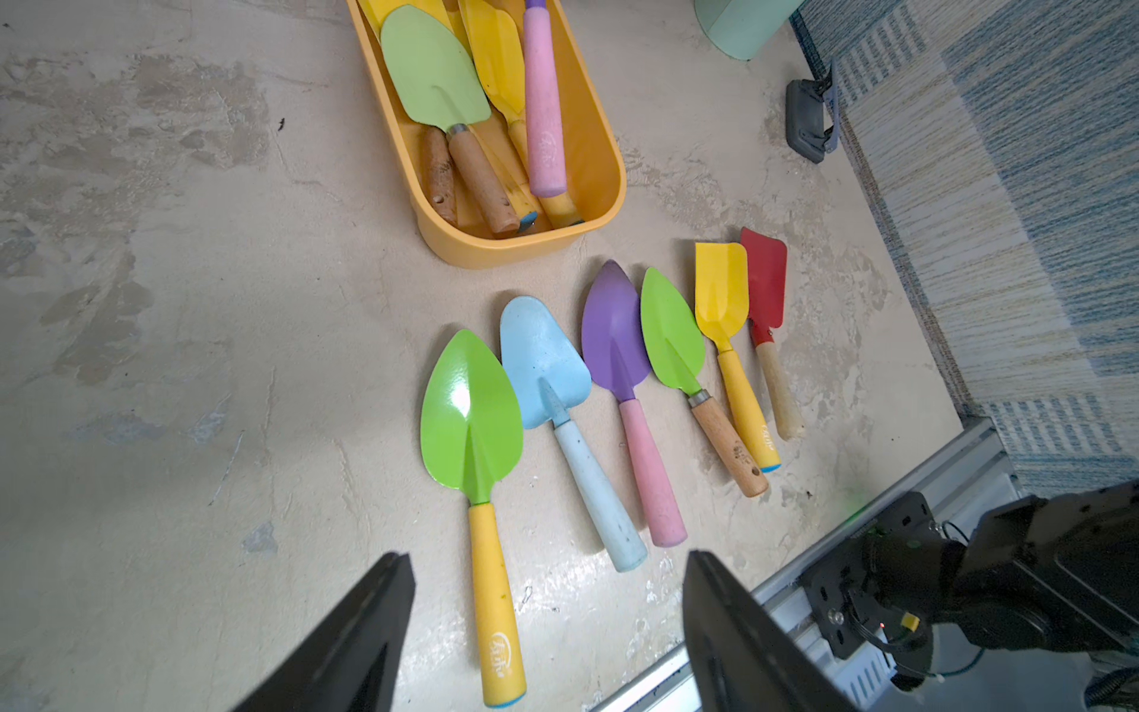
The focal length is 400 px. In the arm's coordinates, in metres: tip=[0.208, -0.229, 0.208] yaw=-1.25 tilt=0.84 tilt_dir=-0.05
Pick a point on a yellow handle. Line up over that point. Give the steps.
Yellow handle: at (494, 594)
Going straight down, the gripper lands at: (443, 510)
Error right in the picture ≈ 0.031 m
Error up in the picture ≈ -0.045 m
Picture right, in the arm's axes = (cos(yaw), sin(yaw)) = (cos(-1.25), sin(-1.25)) = (0.315, -0.949)
Picture up, in the arm's axes = (-sin(yaw), cos(yaw)) = (0.949, 0.315)
Move = error right × picture right + error up × picture up = 0.031 × (0.315, -0.949) + (-0.045) × (0.949, 0.315) = (-0.033, -0.044) m
New position = tip + move = (0.208, -0.229) + (-0.033, -0.044) = (0.175, -0.273) m
Distance to move = √((-0.033)² + (-0.044)²) = 0.055 m
Lined up to begin with (within 0.02 m)? 0.055 ≥ 0.02, so no
